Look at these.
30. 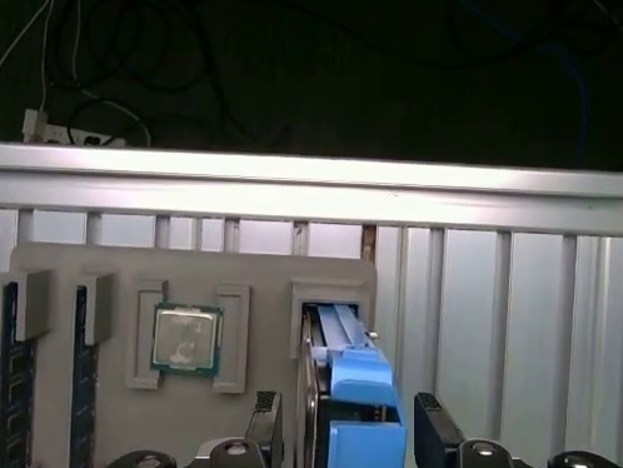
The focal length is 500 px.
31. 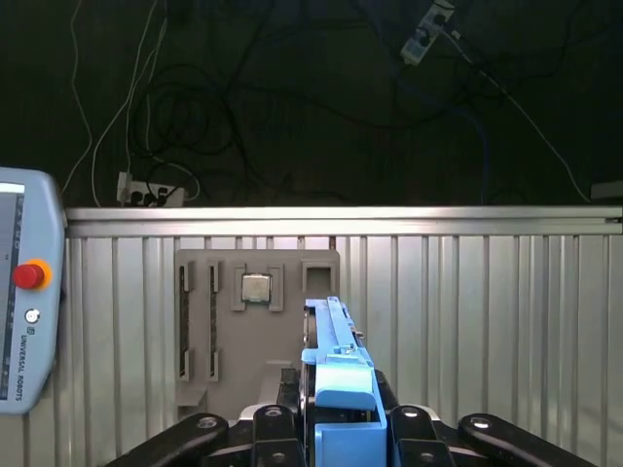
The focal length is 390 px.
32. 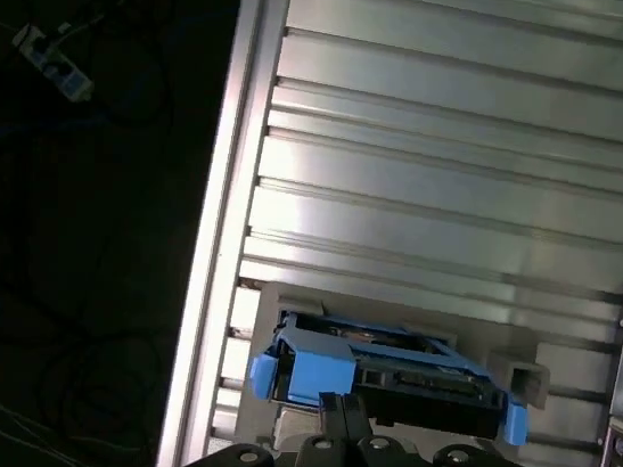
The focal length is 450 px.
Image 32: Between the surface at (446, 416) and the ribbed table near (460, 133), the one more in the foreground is the surface at (446, 416).
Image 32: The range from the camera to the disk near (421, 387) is 7.6 in.
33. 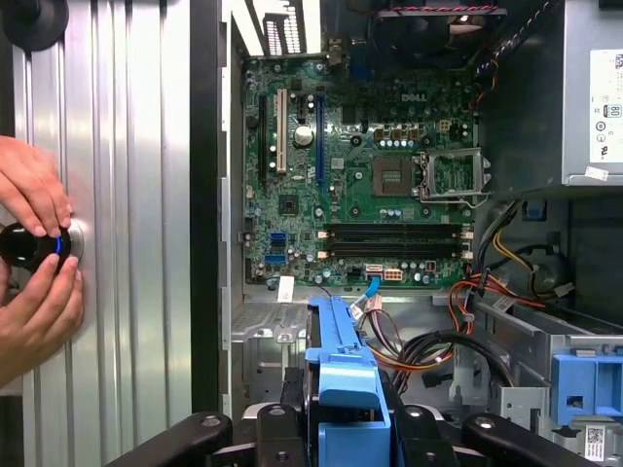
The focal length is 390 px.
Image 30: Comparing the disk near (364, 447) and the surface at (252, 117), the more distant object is the surface at (252, 117).
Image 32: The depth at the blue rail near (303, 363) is 7.5 in.
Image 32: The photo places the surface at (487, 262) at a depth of 13.8 in.
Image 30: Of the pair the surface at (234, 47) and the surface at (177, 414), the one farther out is the surface at (234, 47).
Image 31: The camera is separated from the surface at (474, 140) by 52.4 in.
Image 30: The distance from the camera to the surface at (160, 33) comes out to 43.2 in.
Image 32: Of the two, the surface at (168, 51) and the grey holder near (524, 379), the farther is the surface at (168, 51).
